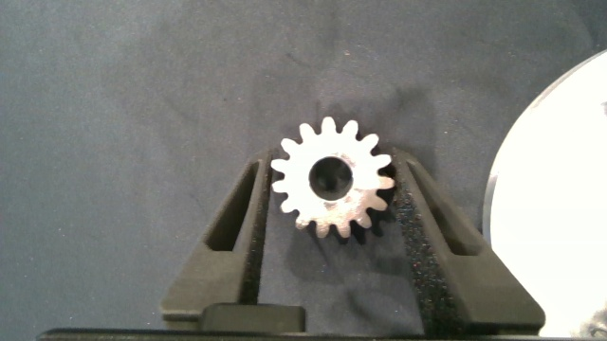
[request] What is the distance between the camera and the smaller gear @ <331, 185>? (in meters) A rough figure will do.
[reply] 0.13 meters
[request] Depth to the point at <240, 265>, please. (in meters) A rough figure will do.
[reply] 0.07 meters
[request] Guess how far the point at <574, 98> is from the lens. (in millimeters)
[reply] 112 millimeters
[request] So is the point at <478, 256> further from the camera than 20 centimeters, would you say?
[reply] nope
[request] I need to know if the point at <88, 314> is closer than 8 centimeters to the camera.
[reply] nope
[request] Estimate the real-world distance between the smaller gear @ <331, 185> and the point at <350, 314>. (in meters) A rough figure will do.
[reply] 0.06 meters
